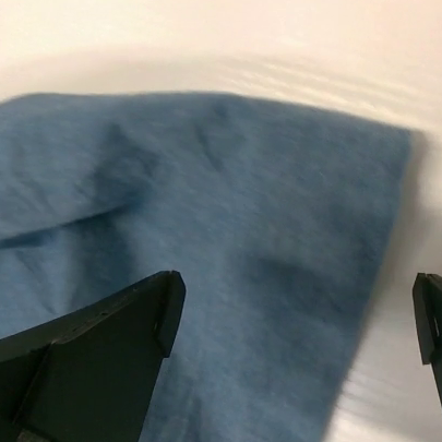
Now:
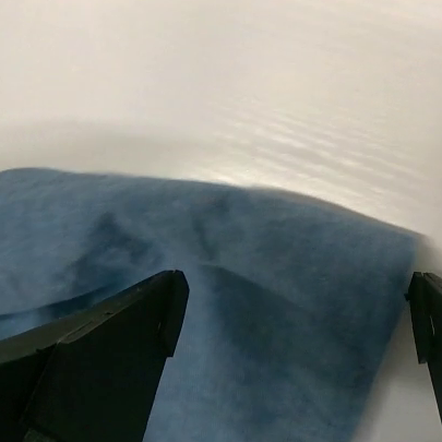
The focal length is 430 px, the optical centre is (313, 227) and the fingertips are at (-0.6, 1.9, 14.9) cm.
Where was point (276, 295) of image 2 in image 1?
[280, 194]
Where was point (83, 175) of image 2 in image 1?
[93, 93]
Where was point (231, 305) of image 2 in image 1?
[240, 209]
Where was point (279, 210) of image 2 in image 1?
[277, 111]
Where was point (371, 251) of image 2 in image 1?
[368, 145]
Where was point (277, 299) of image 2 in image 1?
[281, 199]
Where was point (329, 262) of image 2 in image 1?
[328, 159]
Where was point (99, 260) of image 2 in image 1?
[115, 170]
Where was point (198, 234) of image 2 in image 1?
[201, 143]
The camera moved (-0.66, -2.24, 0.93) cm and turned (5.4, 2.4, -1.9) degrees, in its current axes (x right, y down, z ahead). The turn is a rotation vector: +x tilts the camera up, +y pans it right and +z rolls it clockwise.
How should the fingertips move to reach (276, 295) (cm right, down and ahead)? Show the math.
In image 1: (280, 194)
Lens distortion: small
Without the rotation = (280, 194) rotated by (-5.4, -2.4, 1.9) degrees = (262, 233)
Shift in y = 233 - 295 = -62 px
Pixels from centre = 233 - 227 = 6 px
Depth = (focal length * move down - pixels from centre * move ahead) / shift = (430 * (-2.24) - 6 * 0.93) / (-62) = (-963.2 - 5.58) / (-62) = -968.78 / (-62) = 15.6 cm
Right of the camera = (x - centre x) * depth / focal length = (276 - 313) * 15.6 / 430 = -1.3 cm
Down from the camera = (y - centre y) * depth / focal length = (295 - 227) * 15.6 / 430 = 2.5 cm
Offset = (right, down, depth) - fingertips = (-1.3, 2.5, 15.6) - (-0.6, 1.9, 14.9) = (-0.7, 0.6, 0.7) cm
If I closed now, would that point be between the fingertips? yes
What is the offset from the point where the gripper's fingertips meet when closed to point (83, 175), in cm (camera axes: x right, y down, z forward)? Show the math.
In image 1: (93, 93)
Lens distortion: small
Without the rotation = (93, 93) rotated by (-5.4, -2.4, 1.9) degrees = (80, 126)
Shift in y = 126 - 175 = -49 px
Pixels from centre = 126 - 227 = -101 px
Depth = (focal length * move down - pixels from centre * move ahead) / shift = (430 * (-2.24) - (-101) * 0.93) / (-49) = (-963.2 - (-93.93)) / (-49) = -869.27 / (-49) = 17.7 cm
Right of the camera = (x - centre x) * depth / focal length = (83 - 313) * 17.7 / 430 = -9.5 cm
Down from the camera = (y - centre y) * depth / focal length = (175 - 227) * 17.7 / 430 = -2.1 cm
Offset = (right, down, depth) - fingertips = (-9.5, -2.1, 17.7) - (-0.6, 1.9, 14.9) = (-8.9, -4.0, 2.8) cm
If I closed now, would that point be between the fingertips? no
